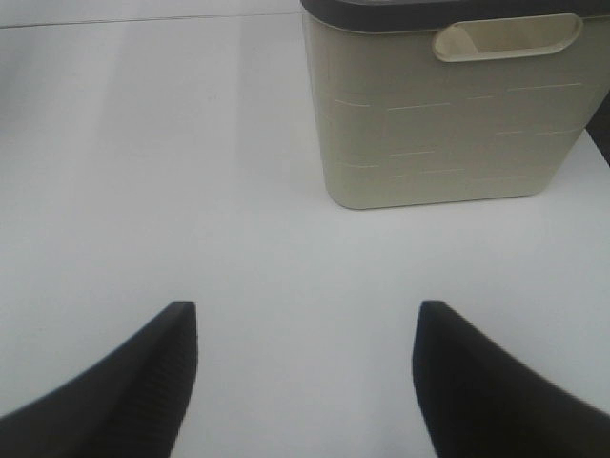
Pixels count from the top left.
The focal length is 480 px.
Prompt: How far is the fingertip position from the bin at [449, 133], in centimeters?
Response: 27.8 cm

